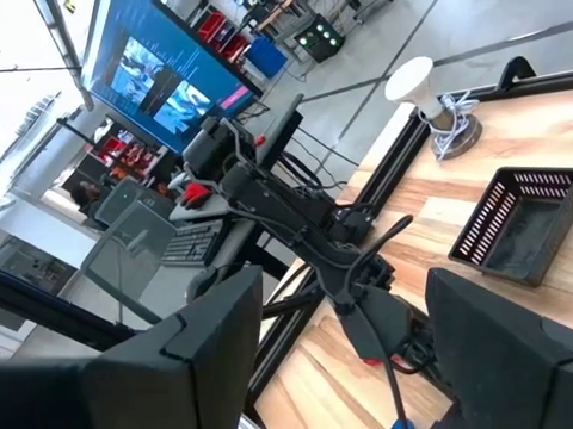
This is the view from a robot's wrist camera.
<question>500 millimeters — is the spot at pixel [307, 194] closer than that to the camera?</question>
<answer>No</answer>
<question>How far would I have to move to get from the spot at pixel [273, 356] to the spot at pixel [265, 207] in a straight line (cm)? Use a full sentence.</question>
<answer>The straight-line distance between the spot at pixel [273, 356] and the spot at pixel [265, 207] is 40.3 centimeters.</answer>
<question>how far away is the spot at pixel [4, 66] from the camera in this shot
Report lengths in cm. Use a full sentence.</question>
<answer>In camera coordinates, the spot at pixel [4, 66] has a depth of 387.5 centimeters.</answer>
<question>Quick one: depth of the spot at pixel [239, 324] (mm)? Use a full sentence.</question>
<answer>The estimated depth of the spot at pixel [239, 324] from the camera is 83 millimeters.</answer>
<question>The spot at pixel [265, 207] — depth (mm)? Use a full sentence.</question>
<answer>The distance between the lens and the spot at pixel [265, 207] is 460 millimeters.</answer>
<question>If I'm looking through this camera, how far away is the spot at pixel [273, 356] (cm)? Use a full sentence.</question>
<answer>The distance from the camera to the spot at pixel [273, 356] is 74.7 centimeters.</answer>
